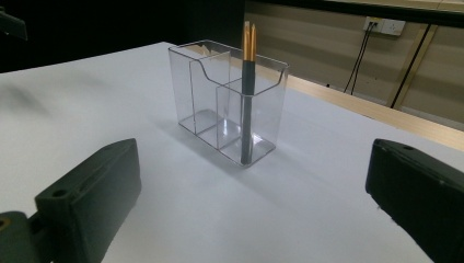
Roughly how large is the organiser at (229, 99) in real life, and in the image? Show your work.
True size ≈ 12.6 cm
Edge pixels: (226, 155), (228, 46)
Apparent size = √((228 - 226)² + (155 - 46)²) = 109 px
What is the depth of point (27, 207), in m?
0.21
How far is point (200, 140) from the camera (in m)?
0.29
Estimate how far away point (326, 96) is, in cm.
44.1
